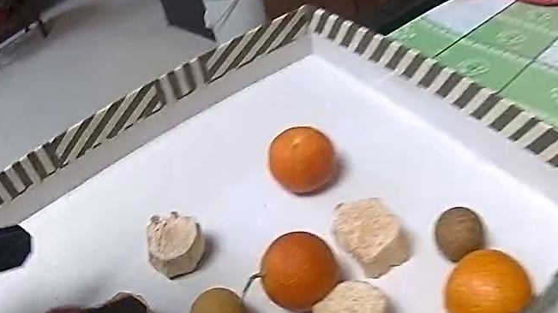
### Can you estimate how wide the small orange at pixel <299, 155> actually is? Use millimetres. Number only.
31

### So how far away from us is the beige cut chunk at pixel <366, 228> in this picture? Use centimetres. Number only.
21.3

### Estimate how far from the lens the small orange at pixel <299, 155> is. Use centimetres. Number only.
23.9

